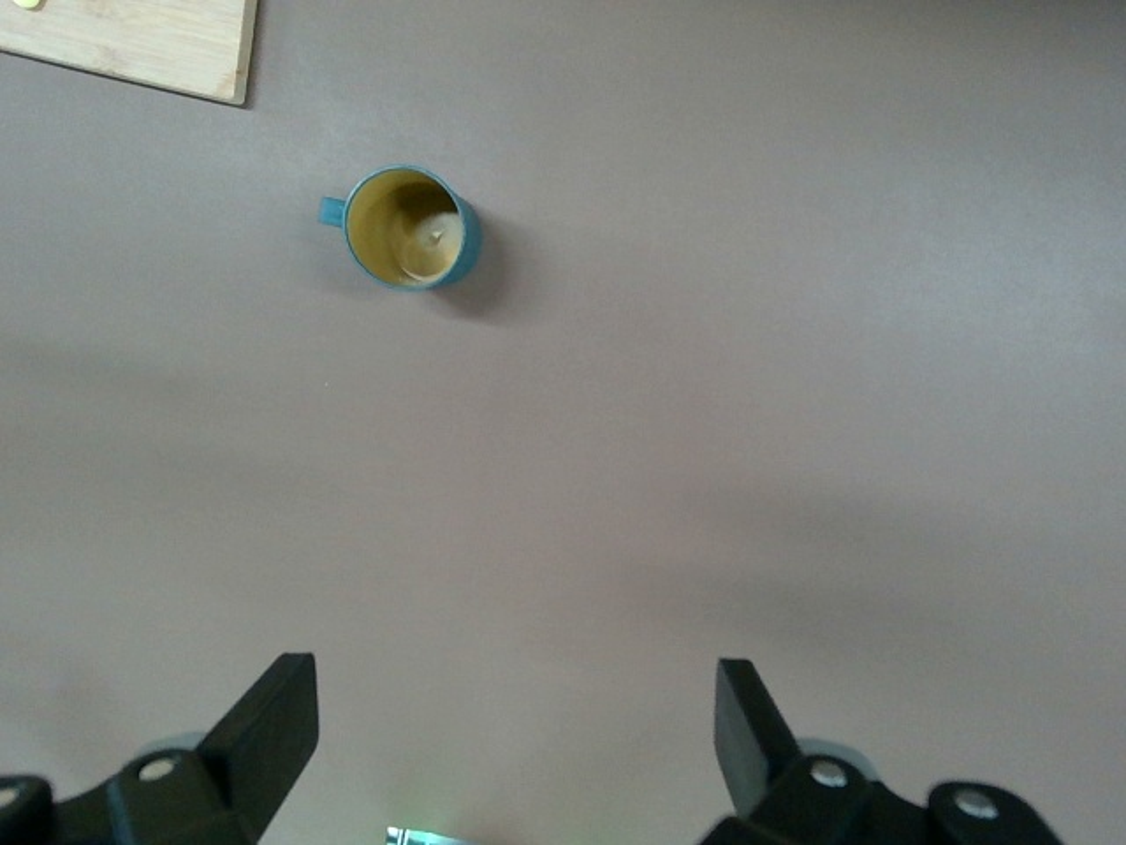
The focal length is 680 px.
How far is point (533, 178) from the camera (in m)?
0.532
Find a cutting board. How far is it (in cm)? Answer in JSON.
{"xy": [178, 44], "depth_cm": 50.7}
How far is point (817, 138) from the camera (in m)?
0.518
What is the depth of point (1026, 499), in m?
0.572
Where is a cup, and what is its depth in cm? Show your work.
Location: (412, 233)
Edges: (360, 181), (457, 278)
Size in the image = √((457 − 360)² + (278 − 181)²) = 137 px
Physical size ≈ 9.9 cm
Distance from the camera = focal length × physical size ÷ size in the image = 680 × 9.9 ÷ 137 = 49.1 cm
